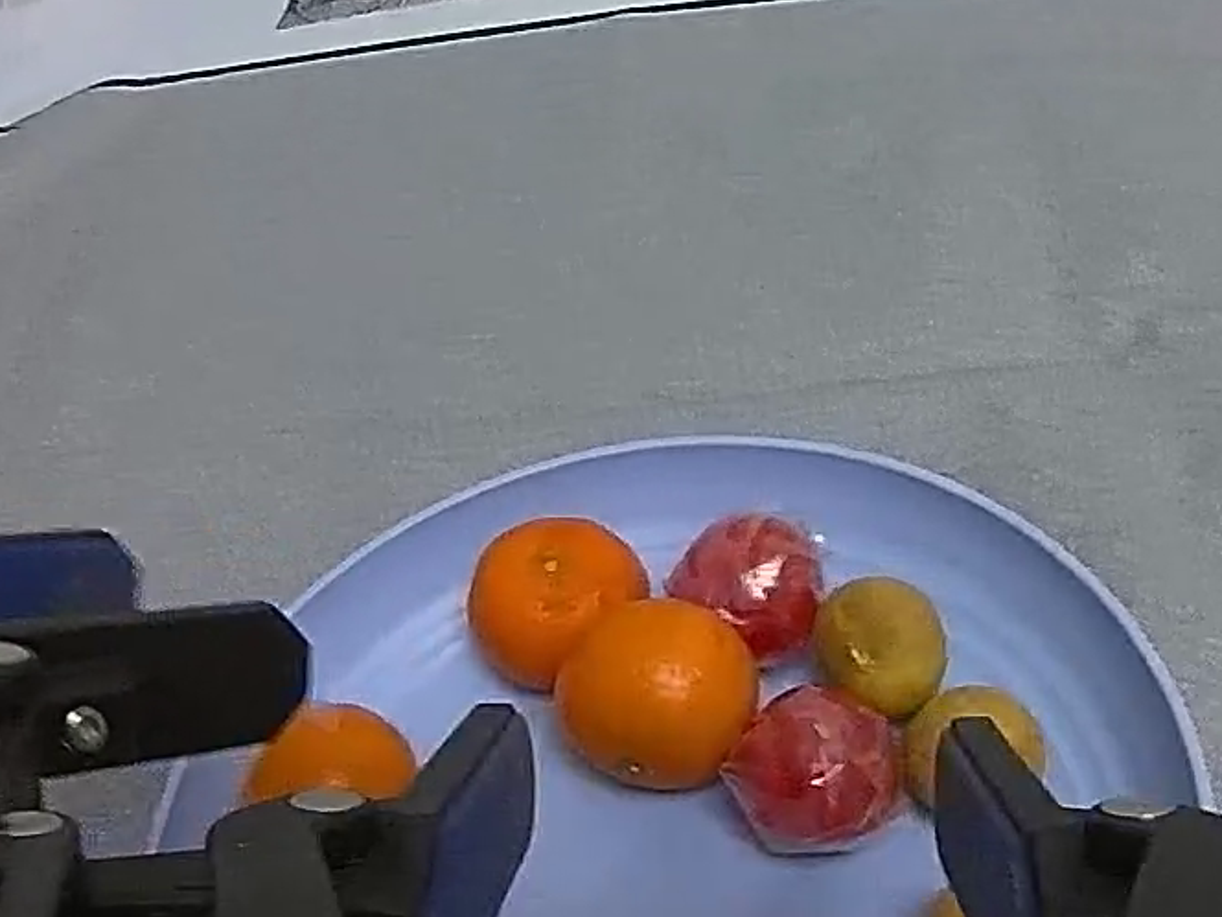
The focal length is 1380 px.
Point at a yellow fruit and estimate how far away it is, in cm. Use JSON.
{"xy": [876, 643], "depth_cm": 26.4}
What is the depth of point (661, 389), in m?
0.358
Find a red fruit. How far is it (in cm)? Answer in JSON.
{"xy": [816, 776], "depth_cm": 23.9}
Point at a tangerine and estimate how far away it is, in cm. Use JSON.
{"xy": [661, 684], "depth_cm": 25.3}
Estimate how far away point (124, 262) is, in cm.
43.4
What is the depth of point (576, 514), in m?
0.307
